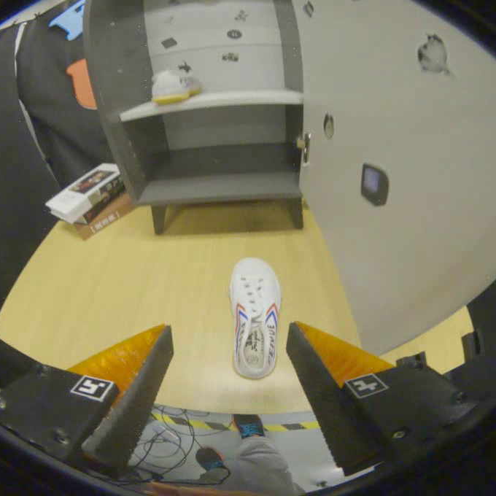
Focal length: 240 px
In this image, is the white shoe narrower than 1 inch? Answer in JSON.
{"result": false}
How far is the grey shoe cabinet from where the picture was taken, in inches? Answer in JSON.
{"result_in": 19.4}
Please determine how far apart the wooden floor board near (114, 284) and the grey shoe cabinet near (217, 182) are. I need it in inches. Answer in JSON.
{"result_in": 13.2}
